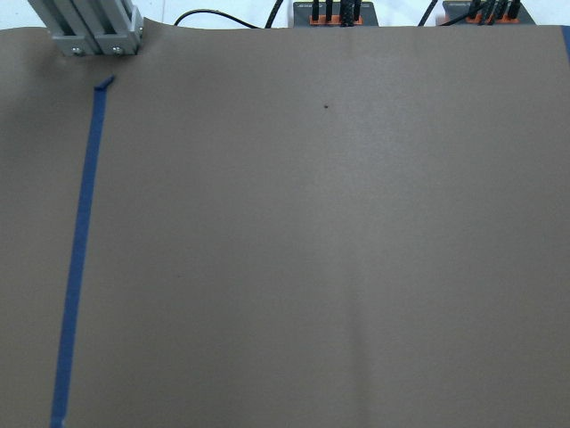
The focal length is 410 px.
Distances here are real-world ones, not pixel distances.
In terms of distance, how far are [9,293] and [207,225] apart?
145mm

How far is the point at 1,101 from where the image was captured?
337mm

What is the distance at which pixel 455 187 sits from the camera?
0.318 m

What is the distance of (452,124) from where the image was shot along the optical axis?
0.334 m

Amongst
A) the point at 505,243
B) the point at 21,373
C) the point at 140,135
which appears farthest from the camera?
the point at 140,135

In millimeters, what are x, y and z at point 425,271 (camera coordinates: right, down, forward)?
(101, 42, 298)

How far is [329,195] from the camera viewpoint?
1.033ft

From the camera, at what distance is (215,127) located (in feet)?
1.088

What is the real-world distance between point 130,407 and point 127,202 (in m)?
0.142

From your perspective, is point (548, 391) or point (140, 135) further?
point (140, 135)

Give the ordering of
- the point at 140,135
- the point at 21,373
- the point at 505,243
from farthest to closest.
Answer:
the point at 140,135 > the point at 505,243 > the point at 21,373

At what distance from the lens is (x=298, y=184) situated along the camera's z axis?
1.041 feet

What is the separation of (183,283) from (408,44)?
273 millimetres

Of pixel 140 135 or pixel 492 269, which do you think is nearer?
pixel 492 269

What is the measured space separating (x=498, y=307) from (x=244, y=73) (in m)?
0.267

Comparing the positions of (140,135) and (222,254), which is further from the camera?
(140,135)

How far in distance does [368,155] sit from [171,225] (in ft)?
0.528

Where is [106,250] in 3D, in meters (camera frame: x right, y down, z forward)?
(-0.131, 0.027, 0.300)

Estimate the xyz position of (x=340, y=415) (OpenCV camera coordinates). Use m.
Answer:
(0.036, 0.132, 0.268)

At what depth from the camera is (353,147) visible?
0.327 m

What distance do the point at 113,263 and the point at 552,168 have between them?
0.342 m

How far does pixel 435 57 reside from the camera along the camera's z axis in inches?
13.90

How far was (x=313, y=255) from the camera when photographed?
11.83 inches
